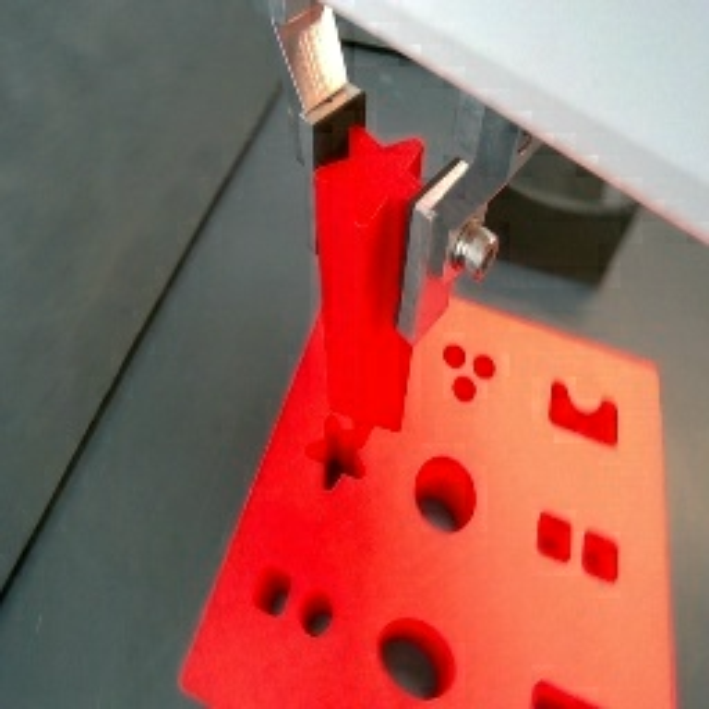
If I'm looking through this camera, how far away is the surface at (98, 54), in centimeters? approximately 35.4 centimeters
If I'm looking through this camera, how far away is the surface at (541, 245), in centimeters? approximately 36.9 centimeters
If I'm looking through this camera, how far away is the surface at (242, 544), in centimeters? approximately 24.0 centimeters
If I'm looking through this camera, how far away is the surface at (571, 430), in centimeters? approximately 28.1 centimeters
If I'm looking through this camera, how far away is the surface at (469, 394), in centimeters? approximately 28.5 centimeters
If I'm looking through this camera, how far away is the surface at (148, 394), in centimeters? approximately 33.7 centimeters
